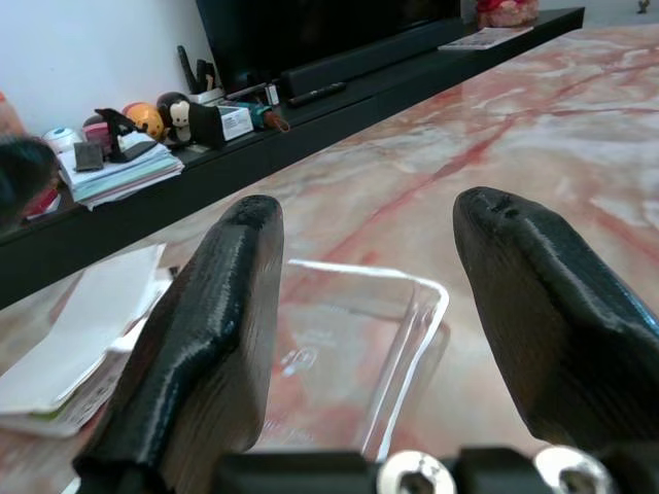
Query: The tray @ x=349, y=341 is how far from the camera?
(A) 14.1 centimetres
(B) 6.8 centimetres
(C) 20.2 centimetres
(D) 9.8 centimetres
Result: C
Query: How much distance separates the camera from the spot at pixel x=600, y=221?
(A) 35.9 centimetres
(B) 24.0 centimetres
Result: B
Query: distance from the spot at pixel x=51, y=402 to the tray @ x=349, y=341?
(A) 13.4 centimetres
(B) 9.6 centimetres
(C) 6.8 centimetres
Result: A
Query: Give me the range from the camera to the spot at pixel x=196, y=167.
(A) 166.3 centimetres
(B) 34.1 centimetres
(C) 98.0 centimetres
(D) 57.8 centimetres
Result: C
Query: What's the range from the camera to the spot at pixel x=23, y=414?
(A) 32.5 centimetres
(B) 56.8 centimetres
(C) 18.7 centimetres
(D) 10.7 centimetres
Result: C
